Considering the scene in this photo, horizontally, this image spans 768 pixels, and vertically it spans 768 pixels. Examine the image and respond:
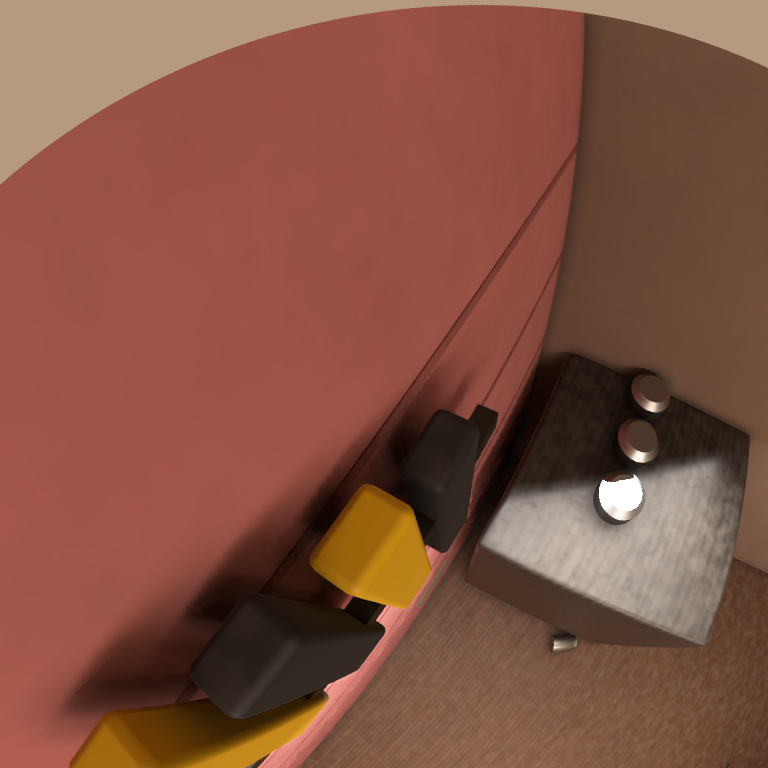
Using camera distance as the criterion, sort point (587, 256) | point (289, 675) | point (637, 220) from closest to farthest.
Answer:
1. point (289, 675)
2. point (637, 220)
3. point (587, 256)

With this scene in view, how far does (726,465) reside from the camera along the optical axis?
855mm

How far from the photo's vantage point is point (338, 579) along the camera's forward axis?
9.67 inches

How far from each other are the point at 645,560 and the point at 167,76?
46.21 inches

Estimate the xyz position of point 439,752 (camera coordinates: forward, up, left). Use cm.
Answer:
(118.6, -167.8, -25.3)

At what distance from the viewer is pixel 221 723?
0.180m

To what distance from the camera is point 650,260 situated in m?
0.786

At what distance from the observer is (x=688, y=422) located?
96.5cm

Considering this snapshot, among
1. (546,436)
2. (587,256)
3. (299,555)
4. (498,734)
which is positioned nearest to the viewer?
(299,555)

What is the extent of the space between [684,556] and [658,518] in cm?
14.0

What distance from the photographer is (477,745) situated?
1180 mm

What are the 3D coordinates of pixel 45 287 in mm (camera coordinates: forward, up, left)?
(89, 31, 109)

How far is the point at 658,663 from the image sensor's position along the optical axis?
1.200 metres

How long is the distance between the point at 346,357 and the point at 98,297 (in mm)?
172

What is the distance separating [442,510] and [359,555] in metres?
0.144

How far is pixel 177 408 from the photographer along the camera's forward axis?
158mm

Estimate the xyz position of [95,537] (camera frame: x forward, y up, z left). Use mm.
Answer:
(134, -71, 133)

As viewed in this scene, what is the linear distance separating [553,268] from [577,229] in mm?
127

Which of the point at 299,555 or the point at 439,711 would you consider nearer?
the point at 299,555

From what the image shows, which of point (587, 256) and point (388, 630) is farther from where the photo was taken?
point (388, 630)

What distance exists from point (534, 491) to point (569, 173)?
2.607 ft

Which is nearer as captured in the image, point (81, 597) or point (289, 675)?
point (81, 597)

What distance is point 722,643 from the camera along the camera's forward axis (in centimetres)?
112.9
